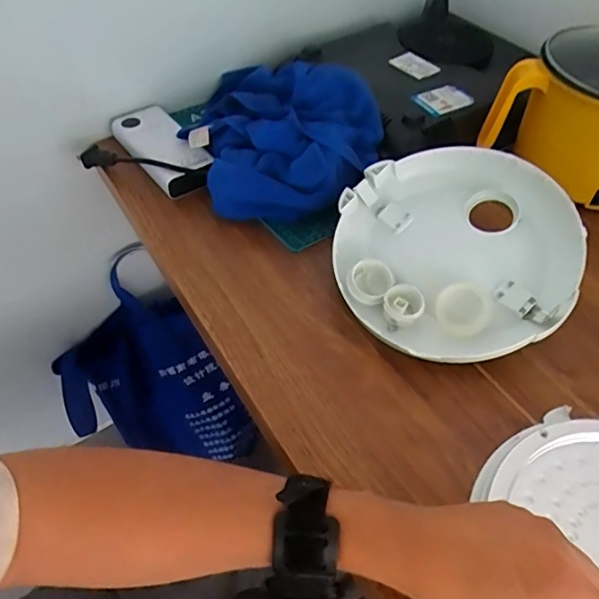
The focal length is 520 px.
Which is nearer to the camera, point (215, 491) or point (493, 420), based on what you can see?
point (215, 491)

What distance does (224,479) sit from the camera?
30.6cm

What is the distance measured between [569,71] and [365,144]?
220 millimetres

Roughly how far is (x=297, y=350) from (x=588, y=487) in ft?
0.77

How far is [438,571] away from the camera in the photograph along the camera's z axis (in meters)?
0.28

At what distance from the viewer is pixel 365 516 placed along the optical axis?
29.6cm

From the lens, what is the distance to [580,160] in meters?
0.55

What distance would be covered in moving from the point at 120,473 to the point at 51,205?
47.2 cm

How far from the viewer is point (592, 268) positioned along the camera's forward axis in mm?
501

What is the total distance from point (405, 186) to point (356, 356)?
0.598ft

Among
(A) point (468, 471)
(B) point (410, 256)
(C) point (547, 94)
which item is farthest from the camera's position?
(C) point (547, 94)

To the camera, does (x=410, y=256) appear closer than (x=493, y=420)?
No

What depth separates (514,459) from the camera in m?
0.37

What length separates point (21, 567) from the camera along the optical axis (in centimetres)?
28.1

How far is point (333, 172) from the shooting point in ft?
1.71

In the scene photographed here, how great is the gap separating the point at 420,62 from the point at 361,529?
1.911ft

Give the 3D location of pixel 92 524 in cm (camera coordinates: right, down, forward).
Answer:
(-11.4, 12.4, 28.8)

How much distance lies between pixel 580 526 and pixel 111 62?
55.3 cm

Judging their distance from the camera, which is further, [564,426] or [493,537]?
[564,426]

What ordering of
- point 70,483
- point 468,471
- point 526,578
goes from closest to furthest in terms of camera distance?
point 526,578 → point 70,483 → point 468,471

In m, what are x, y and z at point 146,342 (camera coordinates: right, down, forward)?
(-0.264, 0.075, 0.904)

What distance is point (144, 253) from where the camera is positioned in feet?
2.76

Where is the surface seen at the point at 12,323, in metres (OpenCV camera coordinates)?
(-0.467, 0.039, 0.854)
